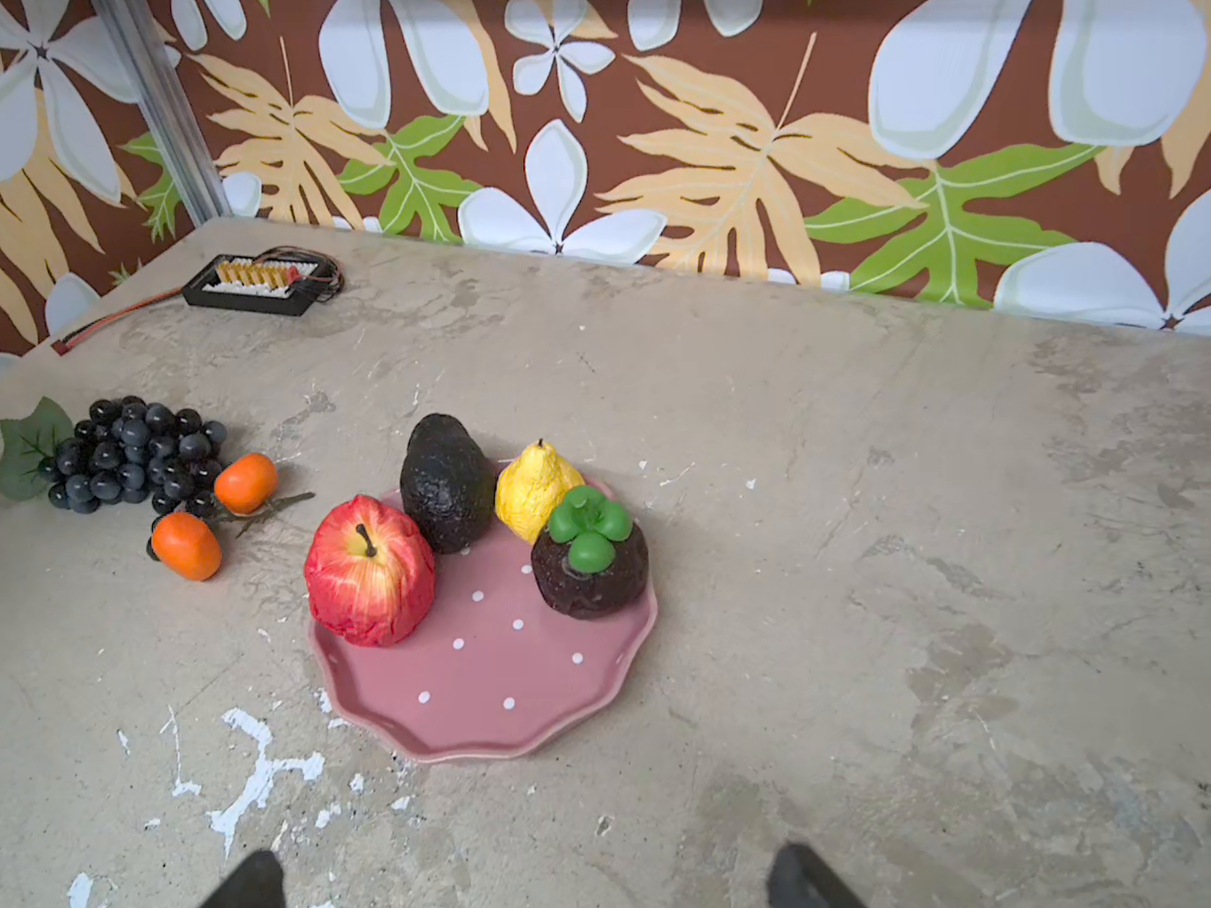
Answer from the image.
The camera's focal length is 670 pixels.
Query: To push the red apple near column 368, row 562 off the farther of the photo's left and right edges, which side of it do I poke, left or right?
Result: left
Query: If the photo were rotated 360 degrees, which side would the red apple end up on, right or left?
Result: left
